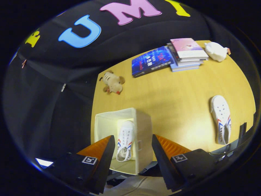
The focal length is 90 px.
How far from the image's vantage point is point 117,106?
53.5 cm

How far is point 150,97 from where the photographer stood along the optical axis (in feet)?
1.466

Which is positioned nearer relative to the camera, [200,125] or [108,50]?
[200,125]

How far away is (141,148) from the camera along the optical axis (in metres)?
0.236

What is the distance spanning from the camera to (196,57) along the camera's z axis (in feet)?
0.954

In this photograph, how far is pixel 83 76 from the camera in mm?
914

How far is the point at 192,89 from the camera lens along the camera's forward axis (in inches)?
13.41

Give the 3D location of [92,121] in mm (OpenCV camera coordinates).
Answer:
(-297, 208, 625)

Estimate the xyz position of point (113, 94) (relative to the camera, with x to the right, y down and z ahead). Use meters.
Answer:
(-0.112, -0.029, 0.598)

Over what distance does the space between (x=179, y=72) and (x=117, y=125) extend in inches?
18.18

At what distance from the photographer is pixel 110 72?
2.210 ft

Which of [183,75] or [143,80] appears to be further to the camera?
[143,80]

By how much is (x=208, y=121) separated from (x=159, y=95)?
27.8 cm

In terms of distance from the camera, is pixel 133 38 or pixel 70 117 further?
pixel 70 117

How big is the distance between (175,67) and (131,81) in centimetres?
28.5

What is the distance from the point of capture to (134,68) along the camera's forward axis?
536 millimetres

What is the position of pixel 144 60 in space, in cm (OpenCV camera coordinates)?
(8.7, -26.9, 50.9)

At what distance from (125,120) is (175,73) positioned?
15.29 inches

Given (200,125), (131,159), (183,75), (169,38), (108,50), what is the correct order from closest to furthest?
(200,125)
(131,159)
(183,75)
(169,38)
(108,50)

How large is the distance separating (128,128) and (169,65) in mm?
446

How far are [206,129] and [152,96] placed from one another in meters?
0.323

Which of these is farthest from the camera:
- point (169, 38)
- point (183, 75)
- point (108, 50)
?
point (108, 50)

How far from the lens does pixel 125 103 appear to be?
51.5cm
